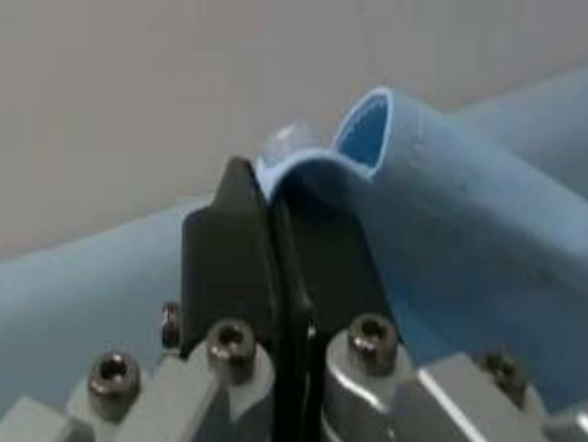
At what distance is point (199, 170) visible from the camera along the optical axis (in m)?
0.728

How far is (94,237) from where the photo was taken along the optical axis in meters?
0.696

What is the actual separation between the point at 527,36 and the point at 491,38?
40mm

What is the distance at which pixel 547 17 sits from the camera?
2.343ft

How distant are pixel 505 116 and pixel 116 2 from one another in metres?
0.444

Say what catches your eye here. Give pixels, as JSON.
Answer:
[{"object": "pale blue garment", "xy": [495, 260]}]

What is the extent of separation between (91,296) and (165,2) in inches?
10.79

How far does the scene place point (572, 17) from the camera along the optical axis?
2.349ft

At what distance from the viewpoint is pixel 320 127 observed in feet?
2.366

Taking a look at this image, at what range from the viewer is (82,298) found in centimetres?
65.7

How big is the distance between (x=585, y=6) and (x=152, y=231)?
0.530 m

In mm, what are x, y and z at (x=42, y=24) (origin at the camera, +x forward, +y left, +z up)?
(665, 304, 178)

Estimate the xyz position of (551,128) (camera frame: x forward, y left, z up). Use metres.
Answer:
(0.627, -0.251, 0.069)

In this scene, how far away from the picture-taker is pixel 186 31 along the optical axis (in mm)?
684

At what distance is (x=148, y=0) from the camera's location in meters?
0.671
